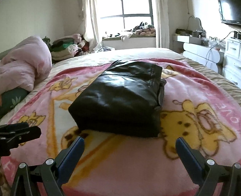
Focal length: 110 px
what depth is the pink cartoon-print blanket at <218, 131> at
Give it in mm. Reply in plain English.
170 millimetres, roughly.
what depth is point <77, 119> at
Give it in mm. Reply in plain English.
264 millimetres, roughly.
what depth is point <133, 35> at
Give it in mm. Reply in plain English.
2579 millimetres, roughly.
what depth is point <89, 90> at
Give it in mm. Reply in plain English.
277 millimetres, roughly.
what depth is point <217, 71> at
Give it in mm. Reply in plain English.
1041 millimetres, roughly.
what depth is point <153, 28> at
Give it in mm. Reply in plain English.
2438 millimetres, roughly.
is point <214, 76> closer than 300 millimetres to the camera
(Y/N)
N
How far back from the lens is point <125, 24>? Give it in mm. Reply in plain English.
About 2843 millimetres.
